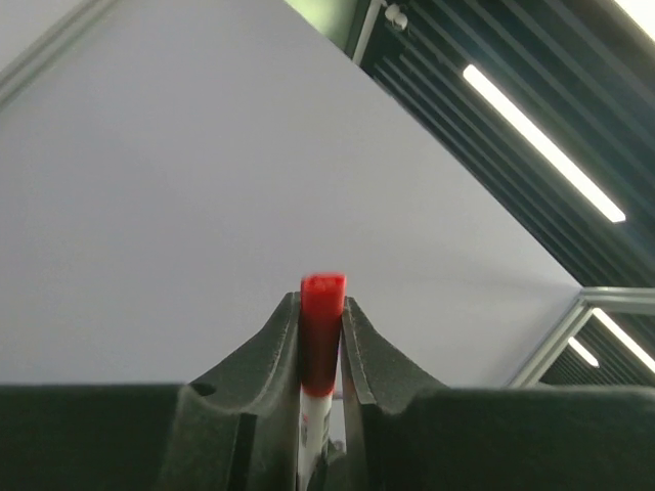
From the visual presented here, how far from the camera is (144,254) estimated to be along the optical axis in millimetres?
781

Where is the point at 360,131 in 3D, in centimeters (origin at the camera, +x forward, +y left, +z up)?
(83.4, -6.3, 21.6)

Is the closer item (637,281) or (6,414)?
(6,414)

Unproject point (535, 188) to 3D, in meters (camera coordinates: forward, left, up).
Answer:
(2.819, -1.344, 0.366)

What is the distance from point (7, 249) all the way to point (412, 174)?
73.4 centimetres

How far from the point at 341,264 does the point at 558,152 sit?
209.8 centimetres

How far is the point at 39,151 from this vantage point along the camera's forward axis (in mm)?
774

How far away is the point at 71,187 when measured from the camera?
2.545 ft

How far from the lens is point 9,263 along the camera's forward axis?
29.72 inches

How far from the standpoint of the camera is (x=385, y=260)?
0.822 metres

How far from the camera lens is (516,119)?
2424mm

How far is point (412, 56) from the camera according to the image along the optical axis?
8.756ft

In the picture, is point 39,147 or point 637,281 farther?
point 637,281

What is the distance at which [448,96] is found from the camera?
2.723 metres

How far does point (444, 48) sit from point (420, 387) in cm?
269.0

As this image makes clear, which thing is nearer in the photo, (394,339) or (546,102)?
(394,339)

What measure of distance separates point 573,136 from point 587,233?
810 mm
